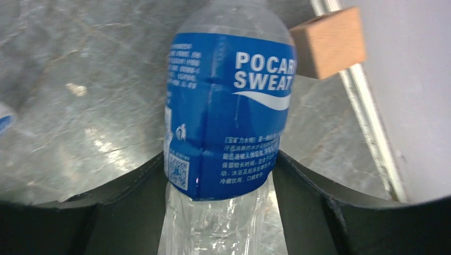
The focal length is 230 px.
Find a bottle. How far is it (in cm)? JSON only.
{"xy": [232, 65], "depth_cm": 8.2}
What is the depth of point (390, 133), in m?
0.23
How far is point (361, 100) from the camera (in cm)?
19.3
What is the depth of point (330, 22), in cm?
11.8
